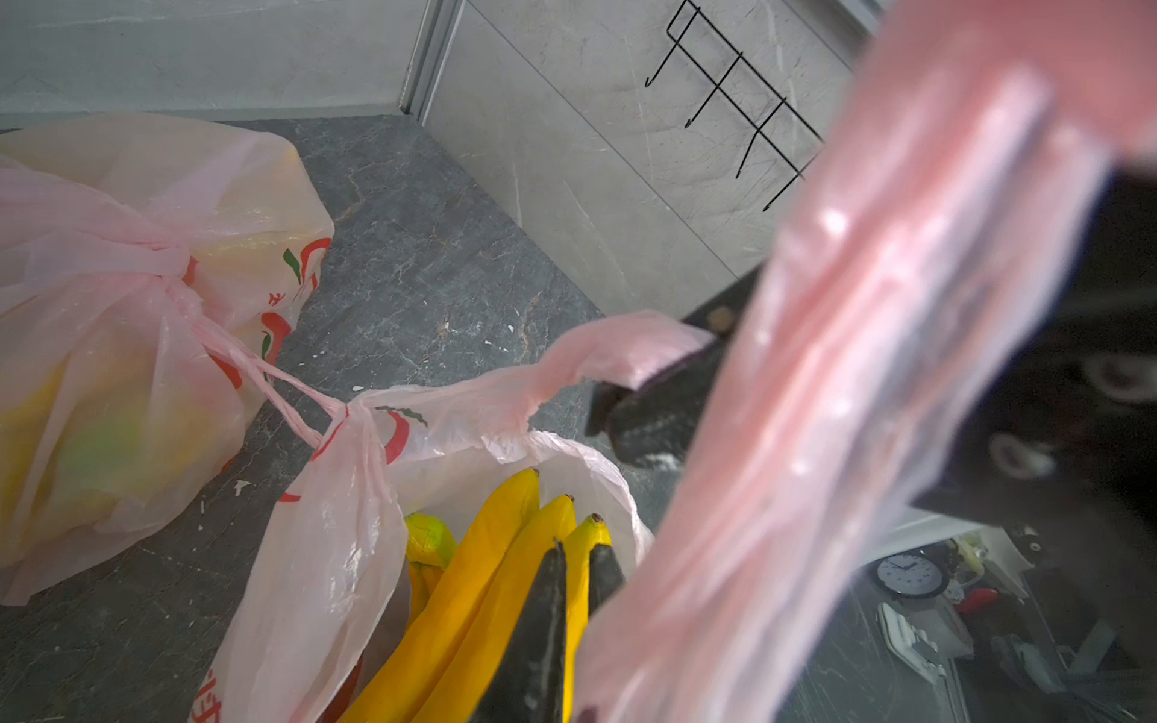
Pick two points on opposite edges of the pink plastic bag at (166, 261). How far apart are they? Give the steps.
Physical size ≈ 22.3 cm
Edge pixels: (166, 117), (166, 523)
Apparent size = 523 − 117 = 406 px
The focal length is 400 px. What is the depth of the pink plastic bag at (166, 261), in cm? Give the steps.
Distance from the camera = focal length × physical size / apparent size = 400 × 22.3 / 406 = 22.0 cm
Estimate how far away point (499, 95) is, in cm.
66.9
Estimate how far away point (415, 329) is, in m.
0.454
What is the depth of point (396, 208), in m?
0.540
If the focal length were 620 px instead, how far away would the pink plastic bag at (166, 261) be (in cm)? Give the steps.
Distance from the camera = focal length × physical size / apparent size = 620 × 22.3 / 406 = 34.1 cm
